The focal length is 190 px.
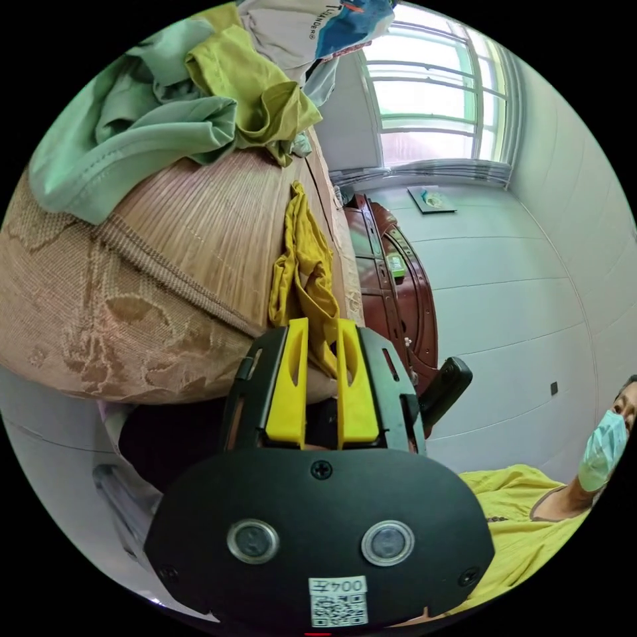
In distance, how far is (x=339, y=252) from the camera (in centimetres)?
124.2

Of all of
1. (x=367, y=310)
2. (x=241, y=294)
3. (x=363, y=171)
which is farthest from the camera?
(x=363, y=171)

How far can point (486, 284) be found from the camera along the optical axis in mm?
1382

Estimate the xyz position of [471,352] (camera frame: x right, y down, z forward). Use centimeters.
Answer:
(123.8, 22.4, 125.3)

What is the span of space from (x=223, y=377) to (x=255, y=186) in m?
0.271

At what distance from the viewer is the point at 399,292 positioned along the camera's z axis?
5.013 ft

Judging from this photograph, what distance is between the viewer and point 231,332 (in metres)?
0.162

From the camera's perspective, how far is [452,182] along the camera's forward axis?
1.936 m

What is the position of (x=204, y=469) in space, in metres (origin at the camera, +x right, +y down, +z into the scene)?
(-0.038, 0.046, 0.041)

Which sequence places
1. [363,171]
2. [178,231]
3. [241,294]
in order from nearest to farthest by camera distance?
[178,231] < [241,294] < [363,171]

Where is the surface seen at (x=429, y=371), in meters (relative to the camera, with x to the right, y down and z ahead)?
(0.801, 0.346, 1.241)

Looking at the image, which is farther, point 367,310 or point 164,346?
point 367,310

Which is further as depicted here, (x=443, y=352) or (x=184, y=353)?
(x=443, y=352)

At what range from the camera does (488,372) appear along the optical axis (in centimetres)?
115.3

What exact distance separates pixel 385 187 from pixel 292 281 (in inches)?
116.31

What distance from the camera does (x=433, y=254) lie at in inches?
65.17

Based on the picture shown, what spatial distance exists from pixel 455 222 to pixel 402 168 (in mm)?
1117

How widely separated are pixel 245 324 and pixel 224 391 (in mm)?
81

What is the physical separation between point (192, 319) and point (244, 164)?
246mm

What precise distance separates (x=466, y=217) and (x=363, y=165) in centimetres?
149.6

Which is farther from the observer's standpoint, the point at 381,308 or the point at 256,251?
the point at 381,308

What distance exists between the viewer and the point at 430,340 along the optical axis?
1.336 metres

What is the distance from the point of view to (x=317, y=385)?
434mm
